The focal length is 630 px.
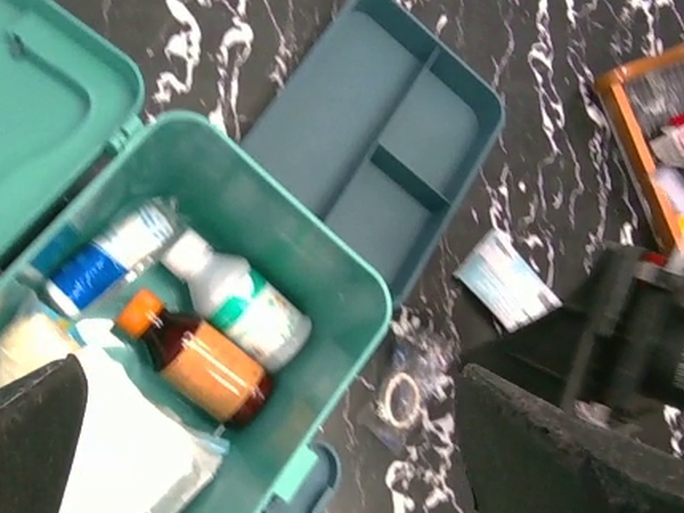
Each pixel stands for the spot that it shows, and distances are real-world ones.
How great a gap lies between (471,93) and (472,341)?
202 millimetres

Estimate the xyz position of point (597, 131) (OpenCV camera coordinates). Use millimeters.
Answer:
(233, -114, 608)

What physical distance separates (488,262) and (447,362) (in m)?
0.09

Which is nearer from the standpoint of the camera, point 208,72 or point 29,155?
point 29,155

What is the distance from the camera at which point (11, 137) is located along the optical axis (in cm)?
29.7

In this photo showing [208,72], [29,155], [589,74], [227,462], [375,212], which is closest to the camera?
[29,155]

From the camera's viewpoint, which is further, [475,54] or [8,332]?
[475,54]

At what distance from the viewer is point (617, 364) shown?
0.34 metres

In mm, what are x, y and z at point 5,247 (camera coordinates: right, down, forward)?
(-149, -4, 264)

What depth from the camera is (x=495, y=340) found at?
0.39 meters

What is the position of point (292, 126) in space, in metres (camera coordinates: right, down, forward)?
(-0.037, -0.095, 0.466)

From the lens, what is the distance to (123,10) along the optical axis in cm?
42.6

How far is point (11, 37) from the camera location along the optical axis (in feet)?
1.00

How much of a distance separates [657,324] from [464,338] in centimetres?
18.1

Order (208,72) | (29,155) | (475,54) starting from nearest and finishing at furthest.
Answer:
(29,155) → (208,72) → (475,54)

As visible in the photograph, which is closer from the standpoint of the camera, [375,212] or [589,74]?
[375,212]

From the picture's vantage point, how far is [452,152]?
0.52 meters

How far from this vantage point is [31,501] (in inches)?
4.31

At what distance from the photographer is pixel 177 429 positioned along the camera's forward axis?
0.33m

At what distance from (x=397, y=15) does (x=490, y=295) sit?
231mm

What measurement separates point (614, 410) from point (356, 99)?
0.942 feet

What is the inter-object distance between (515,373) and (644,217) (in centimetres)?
31.9

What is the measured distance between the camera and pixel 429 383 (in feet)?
1.56
